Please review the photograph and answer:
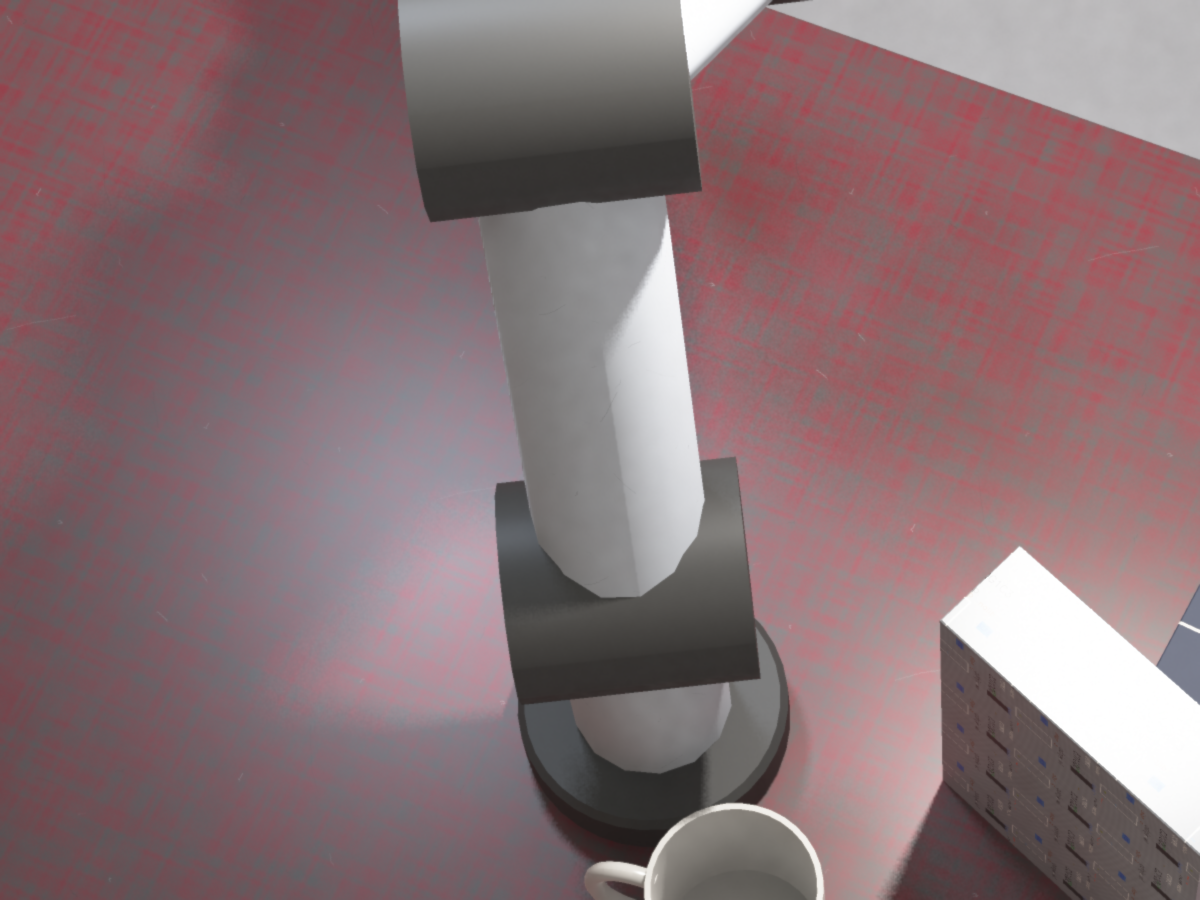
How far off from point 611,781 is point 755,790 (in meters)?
0.076

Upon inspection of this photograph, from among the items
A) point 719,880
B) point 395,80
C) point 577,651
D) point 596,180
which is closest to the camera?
point 596,180

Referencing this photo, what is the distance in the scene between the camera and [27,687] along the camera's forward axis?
2141mm

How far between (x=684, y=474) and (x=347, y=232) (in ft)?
1.523

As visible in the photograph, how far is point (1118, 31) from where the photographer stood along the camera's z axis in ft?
10.537

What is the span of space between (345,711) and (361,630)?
4.8 centimetres

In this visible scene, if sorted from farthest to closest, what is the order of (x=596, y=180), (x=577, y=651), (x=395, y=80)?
(x=395, y=80)
(x=577, y=651)
(x=596, y=180)

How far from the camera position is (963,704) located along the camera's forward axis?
6.377 ft

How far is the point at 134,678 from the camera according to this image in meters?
2.138

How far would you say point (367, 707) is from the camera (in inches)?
83.42

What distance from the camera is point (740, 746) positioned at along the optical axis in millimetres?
2054

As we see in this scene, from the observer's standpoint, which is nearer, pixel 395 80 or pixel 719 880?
pixel 719 880

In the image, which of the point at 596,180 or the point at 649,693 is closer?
the point at 596,180

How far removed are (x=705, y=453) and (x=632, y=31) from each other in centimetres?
55.9

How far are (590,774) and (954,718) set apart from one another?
0.204m

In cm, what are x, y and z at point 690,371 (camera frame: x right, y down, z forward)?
(5.1, -4.4, 218.9)

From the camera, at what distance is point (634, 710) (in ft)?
6.470

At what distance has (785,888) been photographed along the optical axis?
2.051m

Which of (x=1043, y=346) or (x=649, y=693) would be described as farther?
(x=1043, y=346)

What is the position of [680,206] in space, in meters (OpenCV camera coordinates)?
(0.046, -0.139, 2.234)

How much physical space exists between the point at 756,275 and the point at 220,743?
1.317 ft

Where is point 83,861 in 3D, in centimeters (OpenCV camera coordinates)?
(-27.6, 22.0, 209.5)

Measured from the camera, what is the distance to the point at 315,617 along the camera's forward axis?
7.035 ft
